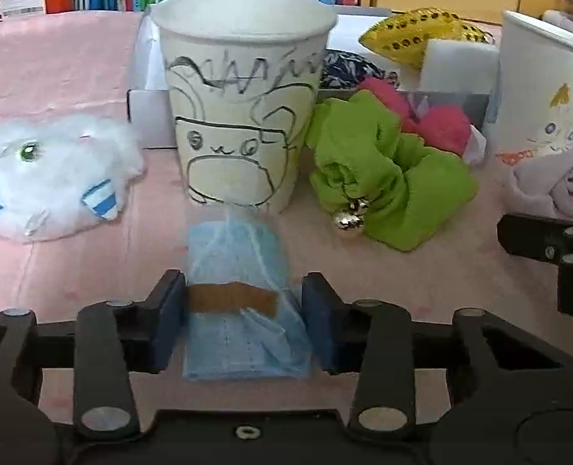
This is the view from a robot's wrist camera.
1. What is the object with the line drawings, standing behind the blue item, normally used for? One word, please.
drinking
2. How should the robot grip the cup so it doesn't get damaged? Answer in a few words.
gently, without crushing its sides
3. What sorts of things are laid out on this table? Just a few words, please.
cups, scrunchies, fluffy item, blue bundle
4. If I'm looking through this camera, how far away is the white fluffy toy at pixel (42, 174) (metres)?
0.168m.
